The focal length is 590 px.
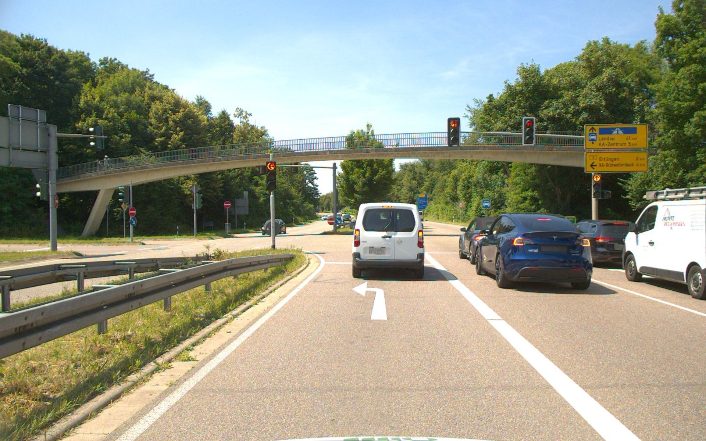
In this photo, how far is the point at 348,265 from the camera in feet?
58.7

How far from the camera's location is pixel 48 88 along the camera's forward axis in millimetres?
59528

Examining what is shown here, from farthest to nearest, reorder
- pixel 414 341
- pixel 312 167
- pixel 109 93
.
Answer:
pixel 109 93 → pixel 312 167 → pixel 414 341

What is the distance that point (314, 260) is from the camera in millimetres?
20054

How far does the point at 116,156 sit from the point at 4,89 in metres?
11.9

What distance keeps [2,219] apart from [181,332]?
54727 mm

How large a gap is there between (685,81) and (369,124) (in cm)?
4194

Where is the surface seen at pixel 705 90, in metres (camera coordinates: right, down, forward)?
(15.79, -5.51, 27.08)

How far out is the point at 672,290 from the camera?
12822 mm

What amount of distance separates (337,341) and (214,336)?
1.58 metres

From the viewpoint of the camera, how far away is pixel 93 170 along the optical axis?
57.5 meters

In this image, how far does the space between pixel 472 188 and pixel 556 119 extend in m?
26.2

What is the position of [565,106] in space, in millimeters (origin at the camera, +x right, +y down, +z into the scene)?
(15890, -8107, 45639)

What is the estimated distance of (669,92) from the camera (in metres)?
30.7

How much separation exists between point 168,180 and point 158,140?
5.39 meters

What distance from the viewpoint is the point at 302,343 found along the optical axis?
7.17 metres

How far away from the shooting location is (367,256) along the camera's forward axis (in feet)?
46.9

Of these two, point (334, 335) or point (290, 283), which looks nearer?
point (334, 335)

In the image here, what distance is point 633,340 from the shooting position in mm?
7510

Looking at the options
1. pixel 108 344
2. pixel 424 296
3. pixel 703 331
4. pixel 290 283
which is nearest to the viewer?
pixel 108 344

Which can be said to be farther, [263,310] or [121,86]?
[121,86]

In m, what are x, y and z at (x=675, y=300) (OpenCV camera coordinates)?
(5.96, 1.51, 11.18)

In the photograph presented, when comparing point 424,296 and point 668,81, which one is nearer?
point 424,296
